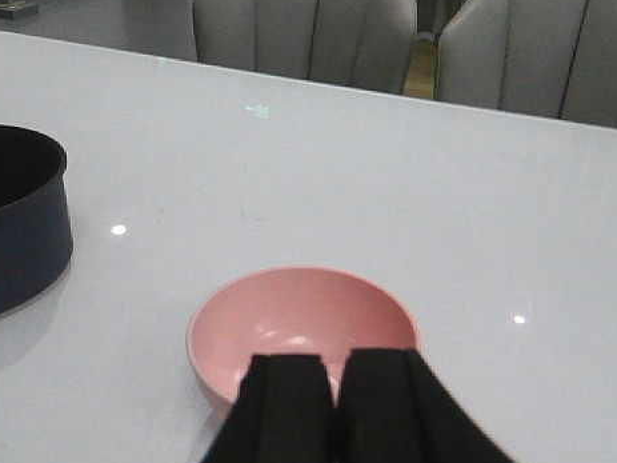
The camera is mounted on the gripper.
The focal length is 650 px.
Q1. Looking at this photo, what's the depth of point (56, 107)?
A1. 820 mm

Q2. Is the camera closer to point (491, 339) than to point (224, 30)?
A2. yes

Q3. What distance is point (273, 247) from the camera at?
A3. 568 mm

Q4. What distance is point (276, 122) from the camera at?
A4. 813 mm

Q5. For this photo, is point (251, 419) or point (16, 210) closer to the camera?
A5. point (251, 419)

